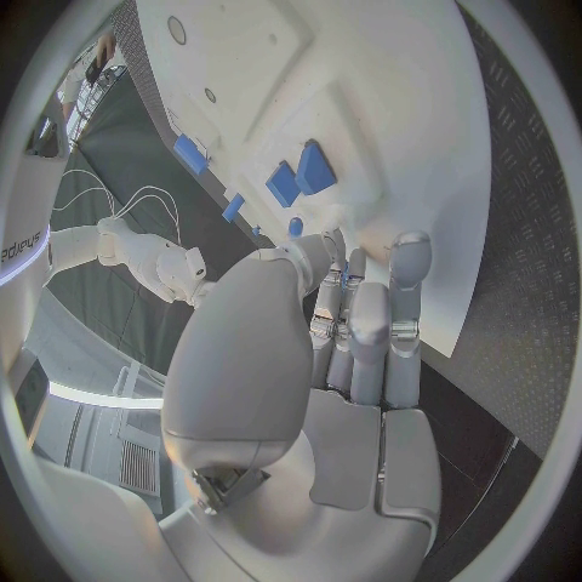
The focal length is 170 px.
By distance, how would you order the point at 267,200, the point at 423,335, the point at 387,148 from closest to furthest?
1. the point at 387,148
2. the point at 423,335
3. the point at 267,200

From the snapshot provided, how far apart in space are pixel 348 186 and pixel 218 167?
26.3 cm

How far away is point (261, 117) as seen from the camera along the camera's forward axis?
8.7cm

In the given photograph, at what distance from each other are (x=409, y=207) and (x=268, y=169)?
115 mm

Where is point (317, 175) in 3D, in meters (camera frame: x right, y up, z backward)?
(0.012, 0.049, -0.077)

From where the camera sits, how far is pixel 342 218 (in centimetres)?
12.3

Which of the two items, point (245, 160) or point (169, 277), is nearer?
point (245, 160)

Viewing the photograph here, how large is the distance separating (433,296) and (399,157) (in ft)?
0.29

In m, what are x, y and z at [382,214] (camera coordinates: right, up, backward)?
(0.054, 0.038, -0.088)

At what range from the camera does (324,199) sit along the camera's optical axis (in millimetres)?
107

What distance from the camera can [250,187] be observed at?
206mm

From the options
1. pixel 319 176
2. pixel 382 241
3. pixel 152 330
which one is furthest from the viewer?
pixel 152 330

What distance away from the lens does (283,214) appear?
0.679 feet

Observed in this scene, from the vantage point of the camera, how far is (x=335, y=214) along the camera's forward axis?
125mm

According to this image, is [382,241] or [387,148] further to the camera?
[382,241]

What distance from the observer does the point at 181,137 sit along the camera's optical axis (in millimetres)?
186

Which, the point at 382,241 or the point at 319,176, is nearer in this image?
the point at 319,176

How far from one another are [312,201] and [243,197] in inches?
5.91

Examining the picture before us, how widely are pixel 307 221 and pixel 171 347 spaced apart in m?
1.39

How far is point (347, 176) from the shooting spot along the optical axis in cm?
7.6

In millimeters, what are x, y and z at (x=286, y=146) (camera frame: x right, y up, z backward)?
(-5, 75, -89)

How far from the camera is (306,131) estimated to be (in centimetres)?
7.0

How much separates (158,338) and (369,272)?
1.42 meters
